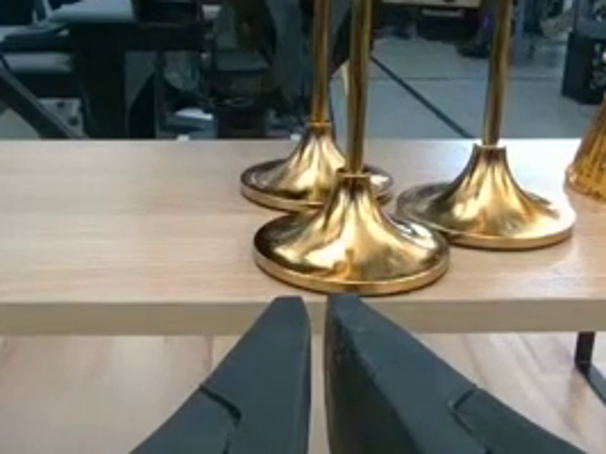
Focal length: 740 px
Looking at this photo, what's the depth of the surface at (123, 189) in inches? 12.6
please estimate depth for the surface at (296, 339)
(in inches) 3.5
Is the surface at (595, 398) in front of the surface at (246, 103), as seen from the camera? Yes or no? yes
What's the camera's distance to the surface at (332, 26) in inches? 13.0
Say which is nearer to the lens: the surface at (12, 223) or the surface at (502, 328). surface at (502, 328)
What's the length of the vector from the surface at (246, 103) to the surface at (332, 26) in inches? 16.0
